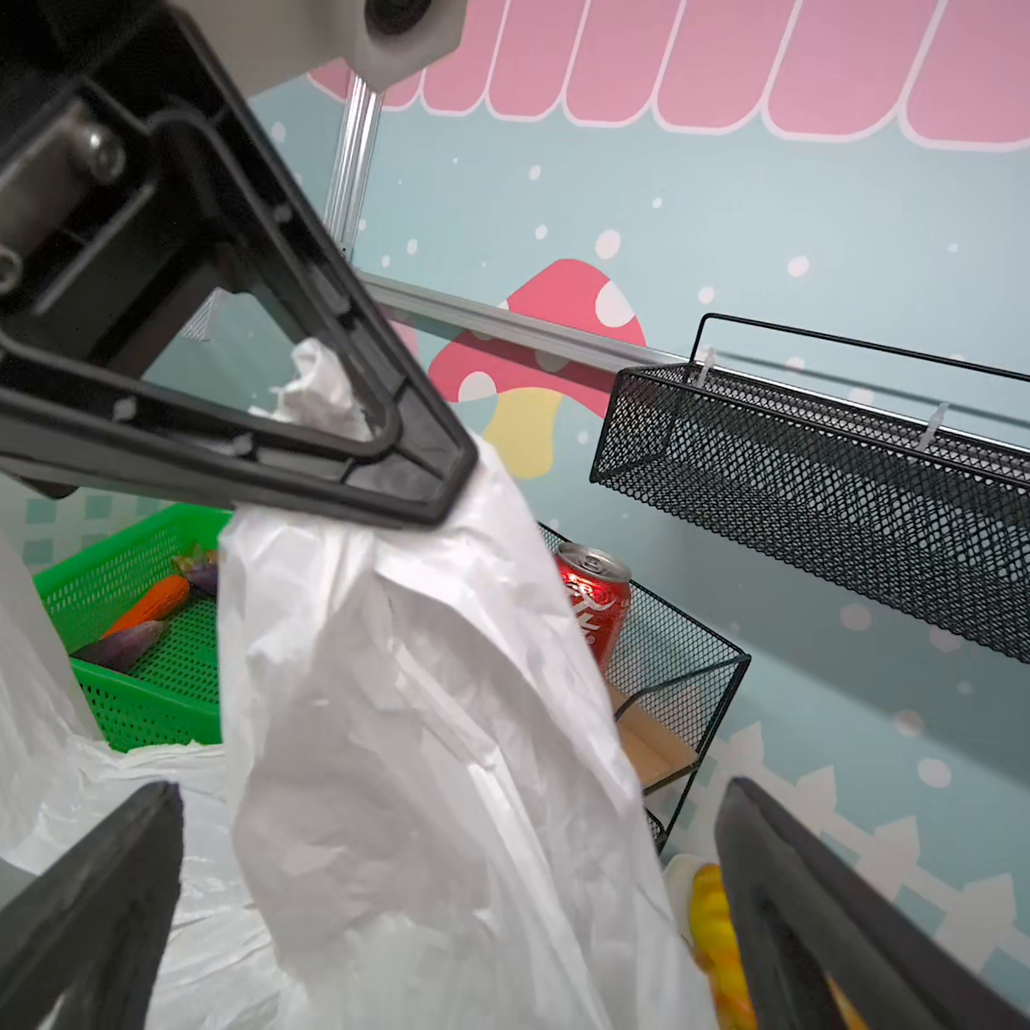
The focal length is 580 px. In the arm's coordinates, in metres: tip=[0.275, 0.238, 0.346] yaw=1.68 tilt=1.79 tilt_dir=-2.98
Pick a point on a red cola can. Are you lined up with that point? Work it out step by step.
Red cola can: at (591, 573)
Going straight down, the gripper lands at: (442, 821)
Error right in the picture ≈ 0.116 m
Error up in the picture ≈ 0.281 m
Picture right, in the arm's axes = (cos(yaw), sin(yaw)) = (cos(1.68), sin(1.68)) = (-0.109, 0.994)
Picture up, in the arm's axes = (-sin(yaw), cos(yaw)) = (-0.994, -0.109)
Move = error right * picture right + error up * picture up = 0.116 * (-0.109, 0.994) + 0.281 * (-0.994, -0.109) = (-0.292, 0.085) m
Target = tip + move = (0.275, 0.238) + (-0.292, 0.085) = (-0.017, 0.323) m
Length of the move = sqrt((-0.292)^2 + 0.085^2) = 0.304 m
Lined up (within 0.02 m)? 0.304 >= 0.02, so no
